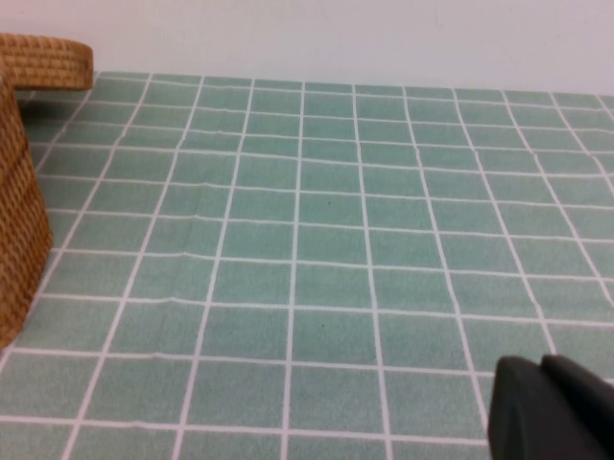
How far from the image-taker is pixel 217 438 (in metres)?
0.269

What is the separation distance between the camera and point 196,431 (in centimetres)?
27.1

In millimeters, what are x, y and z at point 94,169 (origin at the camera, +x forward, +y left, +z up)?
(423, 149, 49)

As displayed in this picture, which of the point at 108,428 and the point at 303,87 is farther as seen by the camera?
the point at 303,87

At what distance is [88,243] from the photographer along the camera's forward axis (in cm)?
36.4

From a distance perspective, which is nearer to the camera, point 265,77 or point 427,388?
point 427,388

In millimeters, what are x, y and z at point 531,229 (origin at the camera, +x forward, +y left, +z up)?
(408, -163, 5)

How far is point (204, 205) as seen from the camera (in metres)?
0.401

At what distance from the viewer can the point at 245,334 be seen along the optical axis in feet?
1.039

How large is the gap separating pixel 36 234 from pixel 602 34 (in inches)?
19.80

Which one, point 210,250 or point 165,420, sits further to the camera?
point 210,250

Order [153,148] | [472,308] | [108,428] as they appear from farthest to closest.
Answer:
[153,148], [472,308], [108,428]

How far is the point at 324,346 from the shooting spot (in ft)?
1.032

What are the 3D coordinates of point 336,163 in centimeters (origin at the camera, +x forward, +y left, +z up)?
(45.2, -2.9, 5.8)

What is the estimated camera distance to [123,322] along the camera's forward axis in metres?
0.317

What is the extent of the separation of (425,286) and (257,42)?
0.963ft

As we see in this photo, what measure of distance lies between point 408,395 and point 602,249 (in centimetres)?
19.6

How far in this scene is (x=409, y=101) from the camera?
540 millimetres

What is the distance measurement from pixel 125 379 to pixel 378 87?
1.242 ft

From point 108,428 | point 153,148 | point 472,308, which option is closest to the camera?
point 108,428

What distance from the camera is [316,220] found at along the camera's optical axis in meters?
0.397

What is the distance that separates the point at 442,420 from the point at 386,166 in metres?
0.224

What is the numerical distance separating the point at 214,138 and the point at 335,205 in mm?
123
